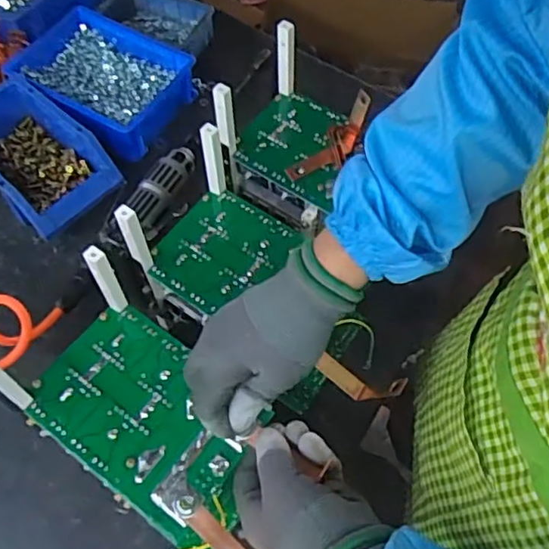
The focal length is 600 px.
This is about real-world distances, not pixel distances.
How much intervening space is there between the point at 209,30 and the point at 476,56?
55.5 cm

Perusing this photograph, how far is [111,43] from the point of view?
2.621 feet

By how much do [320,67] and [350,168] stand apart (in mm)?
464

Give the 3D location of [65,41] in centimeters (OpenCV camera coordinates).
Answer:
(-27.5, -30.7, 78.6)

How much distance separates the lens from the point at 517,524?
0.377 m

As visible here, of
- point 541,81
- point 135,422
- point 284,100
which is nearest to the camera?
point 541,81

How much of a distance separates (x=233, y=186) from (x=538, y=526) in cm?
41.7

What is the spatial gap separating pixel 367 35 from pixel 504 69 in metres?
1.250

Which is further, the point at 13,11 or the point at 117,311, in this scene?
the point at 13,11

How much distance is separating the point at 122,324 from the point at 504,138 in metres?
0.329

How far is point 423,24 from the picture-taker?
1469 mm

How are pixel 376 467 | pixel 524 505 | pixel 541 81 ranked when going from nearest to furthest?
1. pixel 541 81
2. pixel 524 505
3. pixel 376 467

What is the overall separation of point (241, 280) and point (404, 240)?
19.0 cm

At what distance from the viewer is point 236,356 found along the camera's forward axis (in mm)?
408

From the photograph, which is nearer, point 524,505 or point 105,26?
point 524,505

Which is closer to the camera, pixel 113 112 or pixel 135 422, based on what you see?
pixel 135 422

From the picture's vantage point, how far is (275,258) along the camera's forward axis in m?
0.532

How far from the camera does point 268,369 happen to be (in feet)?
1.358

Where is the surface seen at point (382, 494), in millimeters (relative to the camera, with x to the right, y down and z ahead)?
(215, 436, 1218)

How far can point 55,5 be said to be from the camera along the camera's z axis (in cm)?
78.0

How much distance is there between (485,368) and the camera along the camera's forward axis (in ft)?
1.414

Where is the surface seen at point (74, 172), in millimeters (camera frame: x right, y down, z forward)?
(-236, -121, 715)

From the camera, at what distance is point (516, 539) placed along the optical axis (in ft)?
1.243
